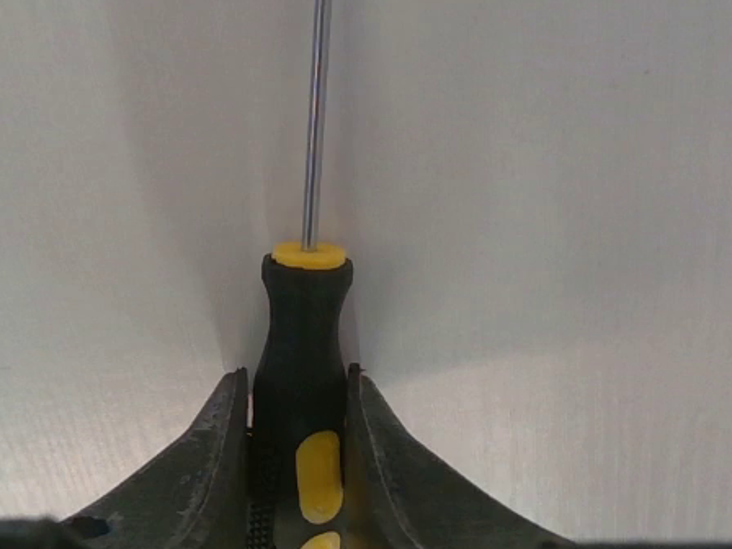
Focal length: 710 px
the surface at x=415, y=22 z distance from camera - 13 centimetres.
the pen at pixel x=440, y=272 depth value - Not in this picture.
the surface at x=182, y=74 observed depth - 13 centimetres.
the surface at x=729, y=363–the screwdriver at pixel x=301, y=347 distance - 9 centimetres.
